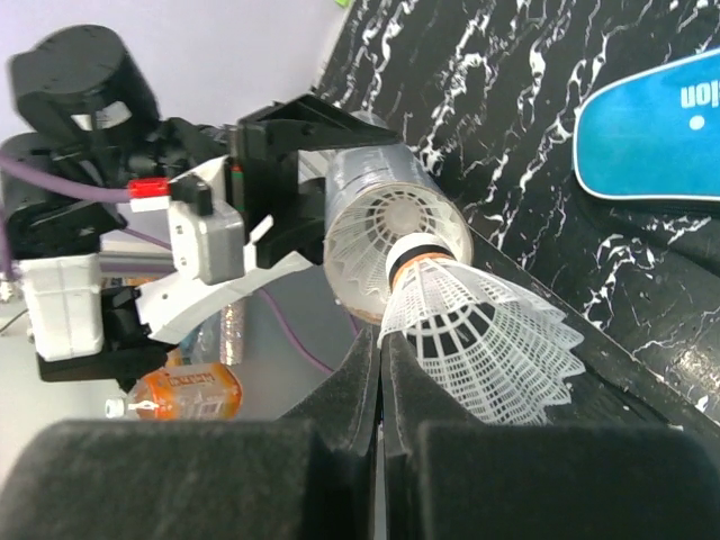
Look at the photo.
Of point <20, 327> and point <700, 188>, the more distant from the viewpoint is point <20, 327>.
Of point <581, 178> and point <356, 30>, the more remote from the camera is point <356, 30>.
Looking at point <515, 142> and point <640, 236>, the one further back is point <515, 142>.
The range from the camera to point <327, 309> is 69.3 cm.
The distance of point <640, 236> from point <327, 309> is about 41.6 cm.
